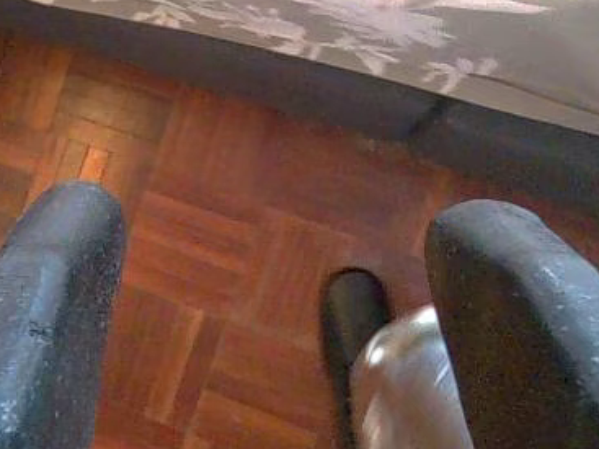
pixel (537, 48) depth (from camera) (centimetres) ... 31
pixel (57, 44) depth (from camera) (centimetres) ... 72
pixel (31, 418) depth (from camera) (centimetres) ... 6
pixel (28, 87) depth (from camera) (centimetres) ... 72
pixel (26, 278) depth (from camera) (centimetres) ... 7
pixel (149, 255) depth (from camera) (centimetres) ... 72
